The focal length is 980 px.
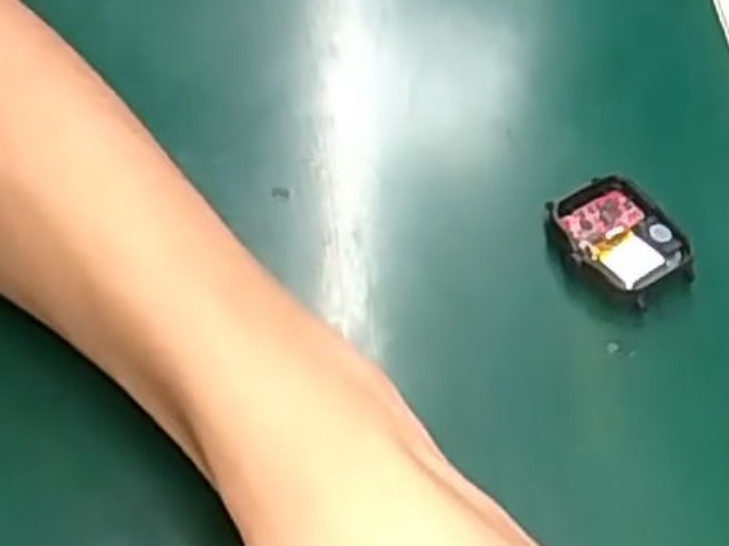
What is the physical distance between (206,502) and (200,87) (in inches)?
6.52

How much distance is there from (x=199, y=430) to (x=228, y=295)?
3.7cm

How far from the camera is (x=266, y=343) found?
10.08 inches

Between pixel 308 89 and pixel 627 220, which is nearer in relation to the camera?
pixel 627 220

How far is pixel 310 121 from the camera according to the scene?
1.228 ft

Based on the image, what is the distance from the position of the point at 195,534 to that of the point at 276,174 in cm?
13.2

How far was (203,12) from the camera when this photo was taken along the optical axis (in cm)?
39.5

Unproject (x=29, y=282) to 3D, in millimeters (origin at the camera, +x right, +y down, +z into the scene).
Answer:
(-95, 2, 287)

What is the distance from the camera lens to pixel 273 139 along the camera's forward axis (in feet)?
1.208

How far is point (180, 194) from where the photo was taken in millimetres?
282

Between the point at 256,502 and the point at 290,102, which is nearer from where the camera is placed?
the point at 256,502

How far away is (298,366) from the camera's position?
25.3cm

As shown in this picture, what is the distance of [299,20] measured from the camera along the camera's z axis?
401 millimetres

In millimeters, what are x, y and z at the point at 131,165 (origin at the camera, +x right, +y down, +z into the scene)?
(-66, -31, 283)

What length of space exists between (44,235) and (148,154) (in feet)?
0.131

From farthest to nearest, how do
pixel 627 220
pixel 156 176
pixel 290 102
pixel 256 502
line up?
pixel 290 102 > pixel 627 220 > pixel 156 176 > pixel 256 502

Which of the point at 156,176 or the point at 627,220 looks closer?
the point at 156,176

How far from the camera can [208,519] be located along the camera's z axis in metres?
0.275

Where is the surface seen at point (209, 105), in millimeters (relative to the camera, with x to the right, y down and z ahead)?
(-59, -63, 371)

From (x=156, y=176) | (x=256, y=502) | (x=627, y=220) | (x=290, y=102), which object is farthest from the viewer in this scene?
(x=290, y=102)

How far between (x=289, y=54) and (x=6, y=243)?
149mm

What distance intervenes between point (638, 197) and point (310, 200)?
0.376 feet

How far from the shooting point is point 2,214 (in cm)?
27.8
